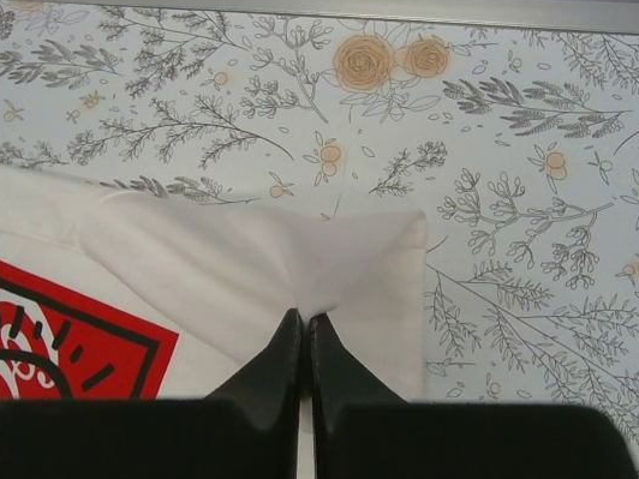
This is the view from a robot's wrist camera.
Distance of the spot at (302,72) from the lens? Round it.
13 in.

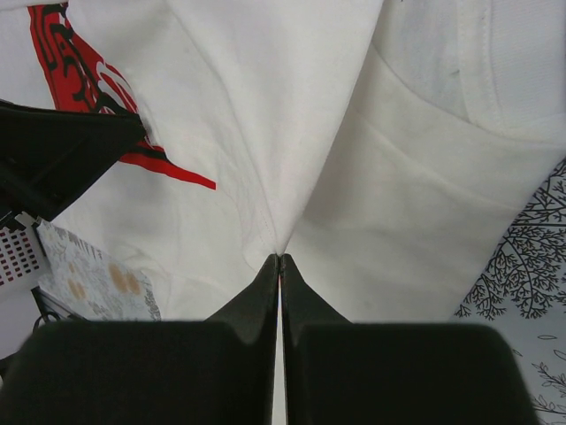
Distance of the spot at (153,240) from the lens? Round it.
13 in.

